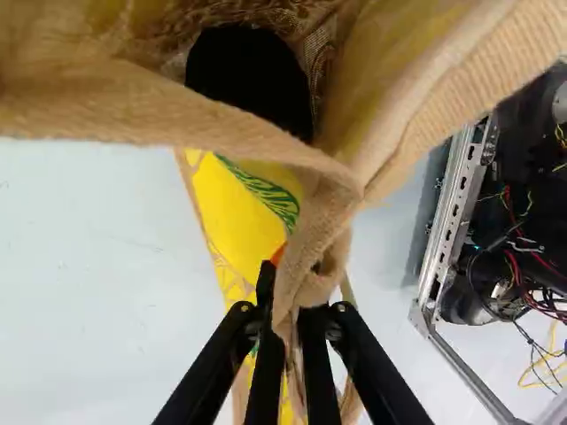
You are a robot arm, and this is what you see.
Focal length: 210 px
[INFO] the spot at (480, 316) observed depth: 41 cm
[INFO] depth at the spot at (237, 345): 12 cm
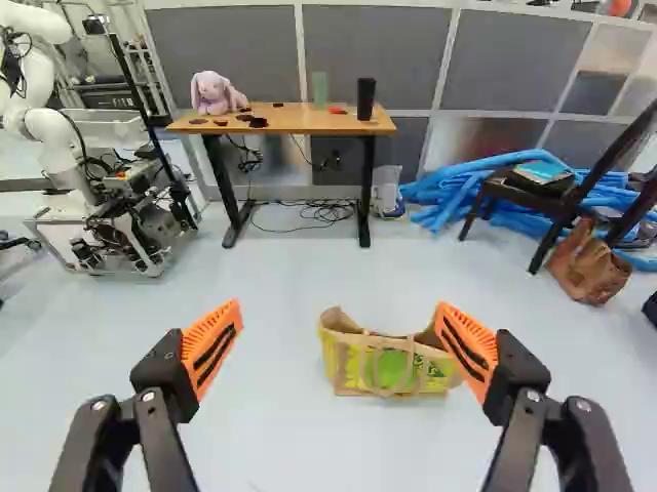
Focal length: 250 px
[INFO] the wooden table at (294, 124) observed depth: 112 cm
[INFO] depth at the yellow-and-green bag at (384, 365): 81 cm
